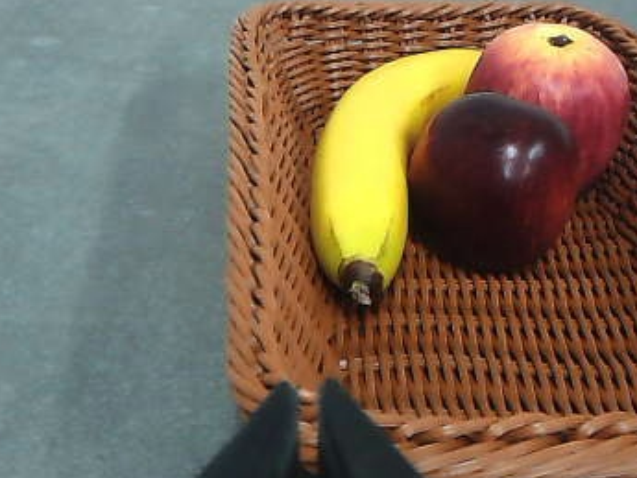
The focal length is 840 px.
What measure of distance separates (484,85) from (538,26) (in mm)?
38

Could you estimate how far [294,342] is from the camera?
24.0 centimetres

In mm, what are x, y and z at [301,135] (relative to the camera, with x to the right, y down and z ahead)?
(-8, -50, 400)

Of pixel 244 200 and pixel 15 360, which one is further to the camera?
pixel 15 360

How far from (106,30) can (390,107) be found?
265mm

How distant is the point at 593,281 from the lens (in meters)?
0.329

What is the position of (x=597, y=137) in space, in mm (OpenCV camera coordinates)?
(114, -42, 343)

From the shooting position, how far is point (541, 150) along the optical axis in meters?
0.304

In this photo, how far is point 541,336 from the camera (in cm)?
30.2

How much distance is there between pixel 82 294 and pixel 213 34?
280 millimetres

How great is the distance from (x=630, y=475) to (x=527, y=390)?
86 mm

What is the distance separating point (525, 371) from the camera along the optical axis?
0.287 m

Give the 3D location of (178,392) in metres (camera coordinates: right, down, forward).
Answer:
(-0.047, 0.052, 0.285)

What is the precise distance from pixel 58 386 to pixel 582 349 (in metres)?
0.181

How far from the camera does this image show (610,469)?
0.637 ft

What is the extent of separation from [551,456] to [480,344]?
10.3 cm

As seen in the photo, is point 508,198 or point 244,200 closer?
point 244,200

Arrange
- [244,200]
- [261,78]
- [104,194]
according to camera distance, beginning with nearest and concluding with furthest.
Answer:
[244,200], [261,78], [104,194]

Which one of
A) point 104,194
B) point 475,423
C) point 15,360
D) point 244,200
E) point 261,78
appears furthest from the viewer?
point 104,194

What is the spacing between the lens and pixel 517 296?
12.57 inches

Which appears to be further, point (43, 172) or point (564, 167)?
point (43, 172)

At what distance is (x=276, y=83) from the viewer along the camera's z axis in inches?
15.22

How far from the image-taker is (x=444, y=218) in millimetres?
317
